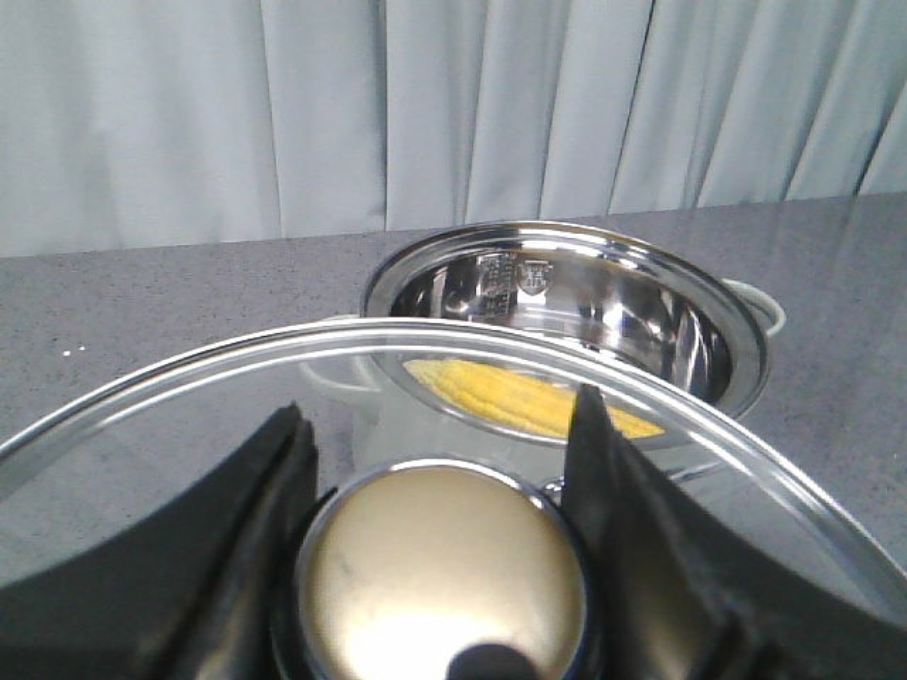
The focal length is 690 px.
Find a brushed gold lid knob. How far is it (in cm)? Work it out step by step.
Location: (440, 582)
Endpoints: (296, 569), (587, 569)
Apparent size = 587 − 296 = 291 px
Real size ≈ 3.9 cm
Depth = focal length × real size ÷ apparent size = 690 × 3.9 ÷ 291 = 9.2 cm
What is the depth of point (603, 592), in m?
0.098
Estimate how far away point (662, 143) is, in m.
0.840
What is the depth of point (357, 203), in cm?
76.3
